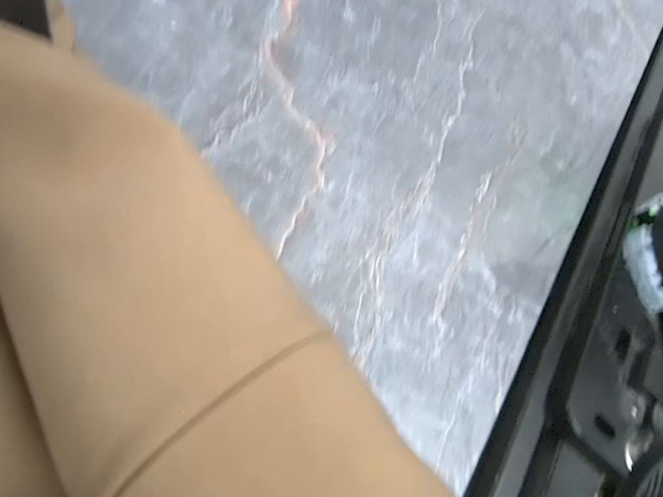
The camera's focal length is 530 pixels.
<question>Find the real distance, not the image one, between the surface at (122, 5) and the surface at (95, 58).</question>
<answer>Roughly 2.3 cm</answer>
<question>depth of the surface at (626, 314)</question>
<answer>Roughly 21.0 cm</answer>
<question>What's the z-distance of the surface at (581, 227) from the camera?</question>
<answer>Roughly 23.7 cm</answer>
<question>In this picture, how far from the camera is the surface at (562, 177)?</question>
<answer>Roughly 23.9 cm</answer>
